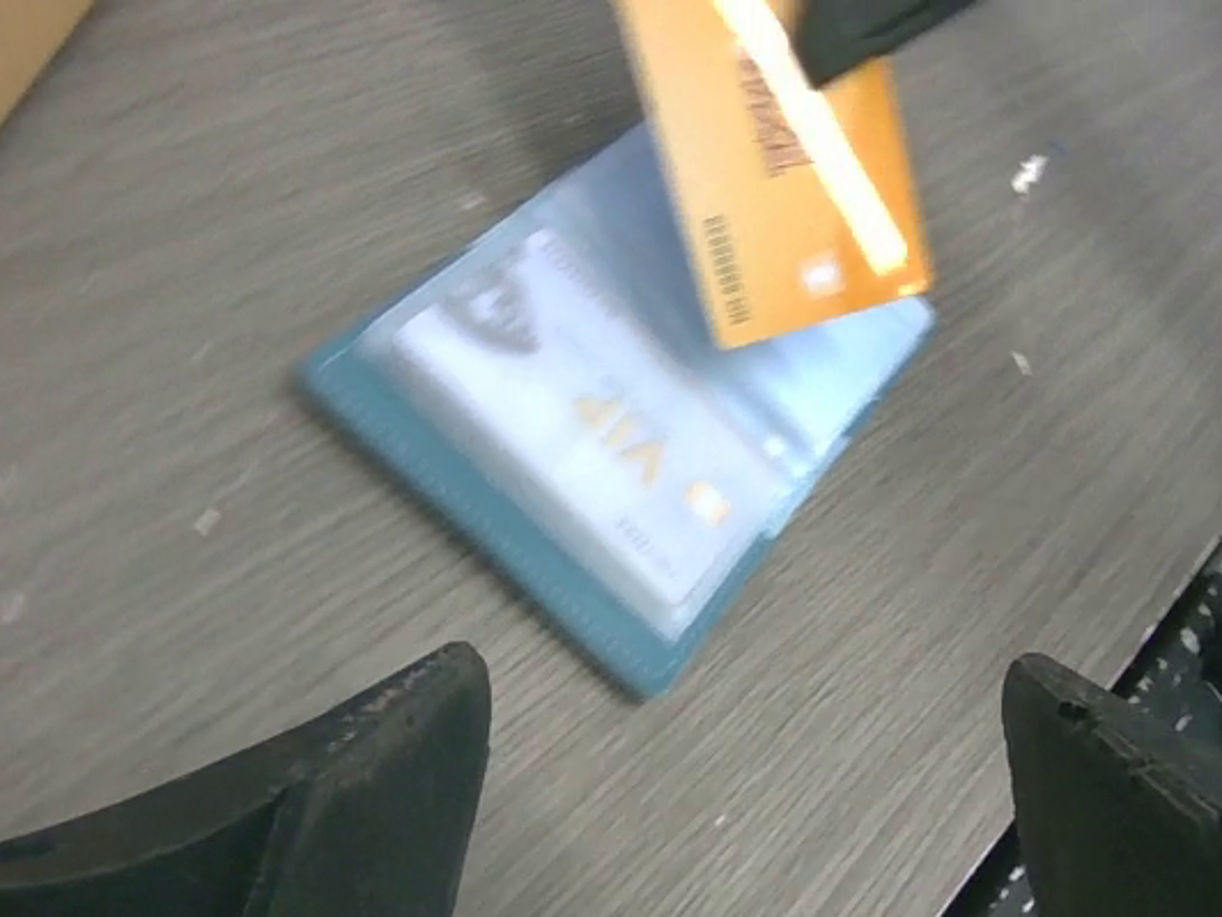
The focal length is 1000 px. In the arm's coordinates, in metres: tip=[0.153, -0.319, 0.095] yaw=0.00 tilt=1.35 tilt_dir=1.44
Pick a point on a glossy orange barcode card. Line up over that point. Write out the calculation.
Glossy orange barcode card: at (775, 173)
Where the gripper would land: (558, 779)
Gap right in the image ≈ 0.018 m
Gap up in the image ≈ 0.129 m
Image right, in the arm's axes = (cos(yaw), sin(yaw)) = (cos(0.00), sin(0.00)) = (1.000, 0.000)
Image up, in the arm's axes = (-sin(yaw), cos(yaw)) = (0.000, 1.000)
Move = gap right × image right + gap up × image up = 0.018 × (1.000, 0.000) + 0.129 × (0.000, 1.000) = (0.018, 0.129) m
New position = tip + move = (0.153, -0.319) + (0.018, 0.129) = (0.171, -0.190) m
Length of the move = √(0.018² + 0.129²) = 0.130 m
Lined up before the move (within 0.02 m)? 0.130 ≥ 0.02, so no
